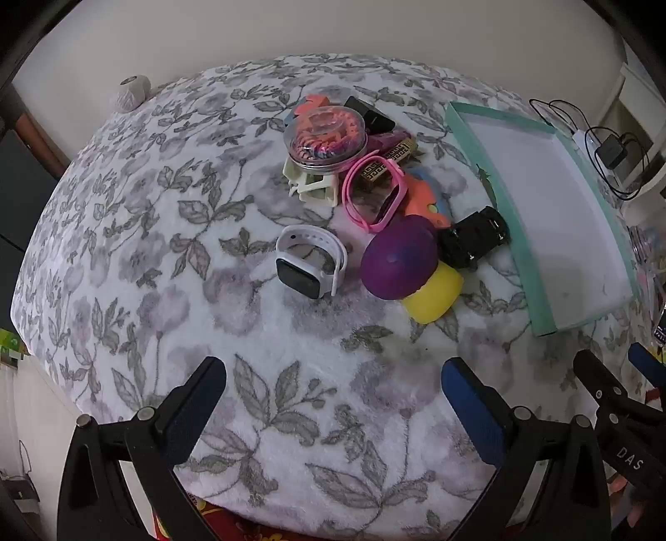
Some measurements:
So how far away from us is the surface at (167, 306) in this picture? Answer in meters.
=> 0.200
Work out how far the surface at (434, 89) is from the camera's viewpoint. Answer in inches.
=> 11.7
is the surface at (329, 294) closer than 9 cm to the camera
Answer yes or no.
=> no
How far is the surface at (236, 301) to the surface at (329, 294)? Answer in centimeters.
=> 7.6
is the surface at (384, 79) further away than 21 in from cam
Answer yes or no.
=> no
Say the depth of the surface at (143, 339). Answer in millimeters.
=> 190
